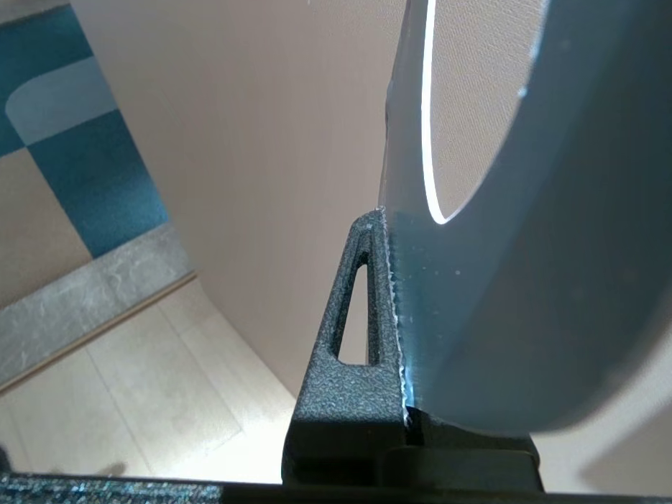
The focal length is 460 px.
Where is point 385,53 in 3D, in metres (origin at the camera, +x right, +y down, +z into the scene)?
(0.026, -0.103, 0.241)

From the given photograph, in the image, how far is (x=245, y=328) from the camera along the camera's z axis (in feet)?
3.536

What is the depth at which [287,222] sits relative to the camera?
1.590ft

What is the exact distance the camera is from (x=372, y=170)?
0.311 metres

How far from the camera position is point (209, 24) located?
377 millimetres

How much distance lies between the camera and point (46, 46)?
7.685 feet

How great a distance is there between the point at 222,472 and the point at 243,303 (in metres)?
0.392

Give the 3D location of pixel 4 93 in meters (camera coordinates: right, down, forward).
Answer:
(-1.475, -0.704, 2.074)

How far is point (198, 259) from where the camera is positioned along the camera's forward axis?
1056 mm

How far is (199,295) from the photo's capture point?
1.293 metres

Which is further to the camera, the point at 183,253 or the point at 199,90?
the point at 183,253

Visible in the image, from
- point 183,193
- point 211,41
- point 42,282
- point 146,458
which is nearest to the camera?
point 211,41

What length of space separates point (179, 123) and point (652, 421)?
0.561 m

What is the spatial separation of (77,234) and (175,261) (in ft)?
1.242

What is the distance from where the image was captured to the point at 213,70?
0.421 meters

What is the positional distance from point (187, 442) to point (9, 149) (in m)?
1.448

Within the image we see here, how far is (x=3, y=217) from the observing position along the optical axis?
1547 millimetres

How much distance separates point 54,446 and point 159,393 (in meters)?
0.245

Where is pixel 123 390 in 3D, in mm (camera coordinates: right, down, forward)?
(-517, 335, 1132)

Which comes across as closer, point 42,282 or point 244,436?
point 244,436

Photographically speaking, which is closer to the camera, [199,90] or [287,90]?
[287,90]

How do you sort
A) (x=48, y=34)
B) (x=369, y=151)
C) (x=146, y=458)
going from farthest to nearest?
(x=48, y=34)
(x=146, y=458)
(x=369, y=151)

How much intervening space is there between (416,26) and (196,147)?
43.7cm
